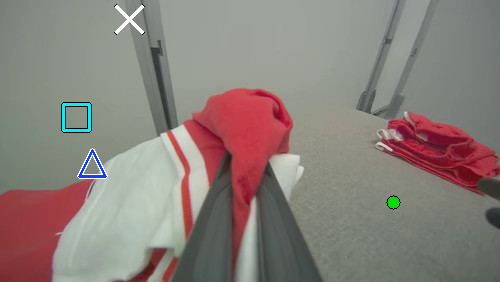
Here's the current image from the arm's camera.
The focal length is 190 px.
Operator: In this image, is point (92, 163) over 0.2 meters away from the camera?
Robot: Yes.
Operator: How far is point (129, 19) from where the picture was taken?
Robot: 0.383 meters.
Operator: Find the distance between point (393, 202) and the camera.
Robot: 0.216 meters.
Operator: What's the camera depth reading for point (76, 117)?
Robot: 0.406 meters.
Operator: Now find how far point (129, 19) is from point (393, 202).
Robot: 0.550 meters.
